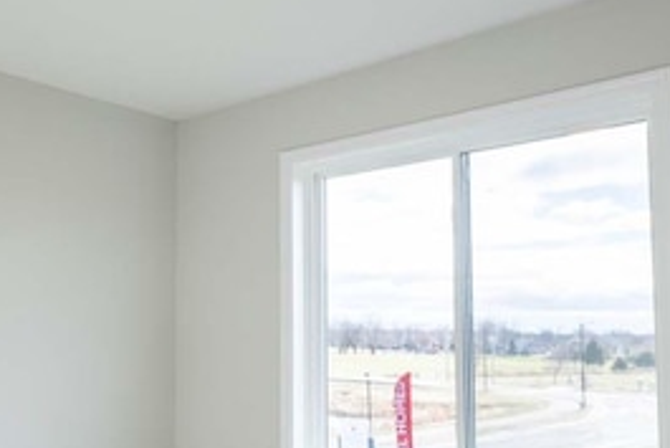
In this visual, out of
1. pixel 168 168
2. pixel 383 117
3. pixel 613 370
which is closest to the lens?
pixel 613 370

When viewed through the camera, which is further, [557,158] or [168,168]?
[168,168]

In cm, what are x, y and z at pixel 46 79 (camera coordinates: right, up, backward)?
(-137, 69, -355)

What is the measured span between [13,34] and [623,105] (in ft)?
7.50

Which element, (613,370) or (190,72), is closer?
(613,370)

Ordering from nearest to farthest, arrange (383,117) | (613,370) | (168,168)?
(613,370) → (383,117) → (168,168)

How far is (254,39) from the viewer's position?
3.23m

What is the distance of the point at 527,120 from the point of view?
3211 millimetres

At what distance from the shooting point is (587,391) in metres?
3.06

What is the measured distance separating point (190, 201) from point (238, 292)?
62 centimetres

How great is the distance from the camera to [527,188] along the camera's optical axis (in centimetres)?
331

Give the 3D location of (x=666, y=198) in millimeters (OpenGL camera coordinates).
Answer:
(1044, 71, -2858)

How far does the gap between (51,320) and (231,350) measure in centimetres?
93

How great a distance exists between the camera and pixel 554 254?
321 cm

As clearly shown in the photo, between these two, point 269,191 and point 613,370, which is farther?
point 269,191

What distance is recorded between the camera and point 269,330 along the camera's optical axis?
3.81 m

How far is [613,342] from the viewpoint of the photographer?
3.03 metres

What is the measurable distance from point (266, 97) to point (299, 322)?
3.72 feet

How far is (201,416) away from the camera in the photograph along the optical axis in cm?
402

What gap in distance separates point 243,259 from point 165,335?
639mm

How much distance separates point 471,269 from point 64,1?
1.94 metres

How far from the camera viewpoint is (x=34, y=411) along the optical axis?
11.1ft

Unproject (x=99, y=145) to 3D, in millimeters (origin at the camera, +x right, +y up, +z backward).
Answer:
(-1208, 404, -3860)
